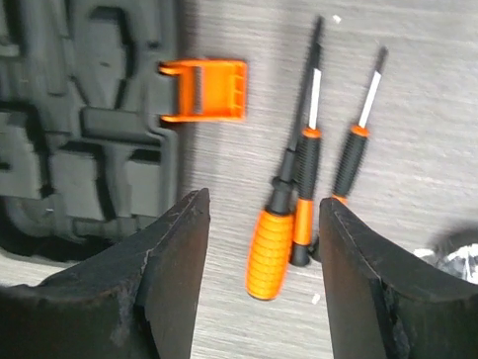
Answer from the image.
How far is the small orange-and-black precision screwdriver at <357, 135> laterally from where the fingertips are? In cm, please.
right: 5.5 cm
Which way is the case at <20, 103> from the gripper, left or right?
left
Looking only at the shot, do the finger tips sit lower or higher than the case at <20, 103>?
lower
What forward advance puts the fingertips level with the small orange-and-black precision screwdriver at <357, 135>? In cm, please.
9.1 cm
